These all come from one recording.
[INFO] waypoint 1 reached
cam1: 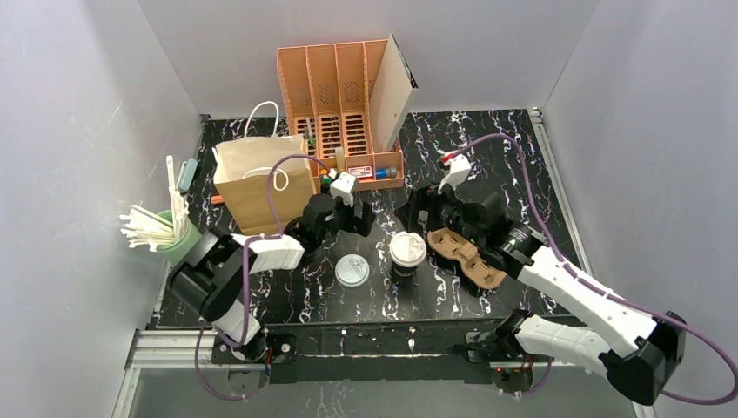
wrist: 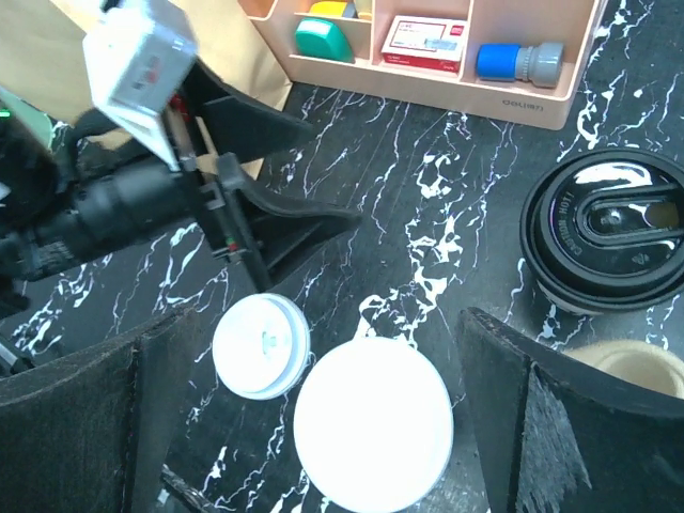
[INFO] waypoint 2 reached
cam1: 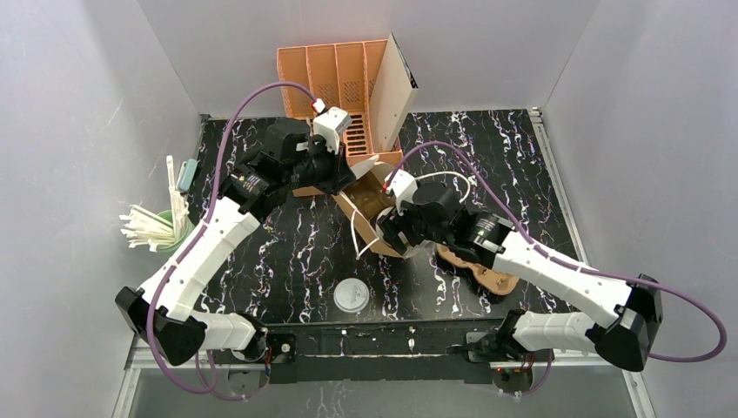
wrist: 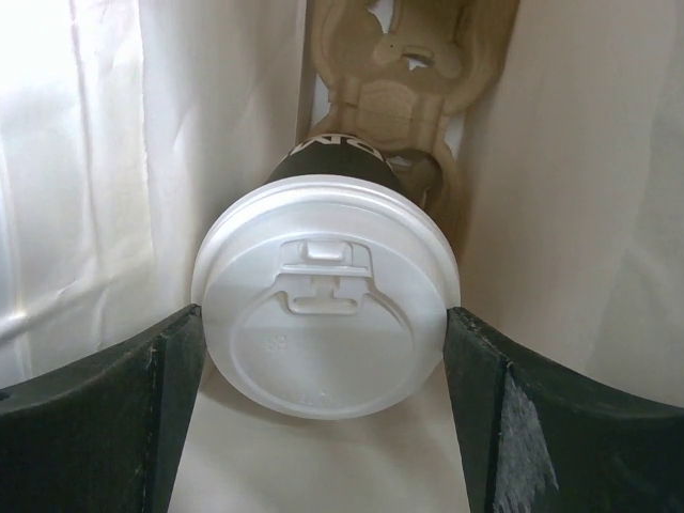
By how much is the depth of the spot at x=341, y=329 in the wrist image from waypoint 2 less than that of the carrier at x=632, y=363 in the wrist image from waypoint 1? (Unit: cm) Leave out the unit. 13.2
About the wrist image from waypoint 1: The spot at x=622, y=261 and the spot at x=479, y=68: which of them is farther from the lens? spot at x=479, y=68
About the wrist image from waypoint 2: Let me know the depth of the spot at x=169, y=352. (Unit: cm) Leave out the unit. 11.4
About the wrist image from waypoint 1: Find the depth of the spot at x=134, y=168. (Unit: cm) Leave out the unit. 25.9
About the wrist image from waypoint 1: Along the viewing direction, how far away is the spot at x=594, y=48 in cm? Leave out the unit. 37.7
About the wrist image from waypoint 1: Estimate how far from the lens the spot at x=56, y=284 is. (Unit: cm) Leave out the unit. 50.8
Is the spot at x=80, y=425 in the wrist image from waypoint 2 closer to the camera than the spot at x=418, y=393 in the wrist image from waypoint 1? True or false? True
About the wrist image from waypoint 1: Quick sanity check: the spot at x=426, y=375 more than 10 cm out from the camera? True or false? True
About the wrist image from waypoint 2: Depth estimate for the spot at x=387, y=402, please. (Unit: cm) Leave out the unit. 15.5
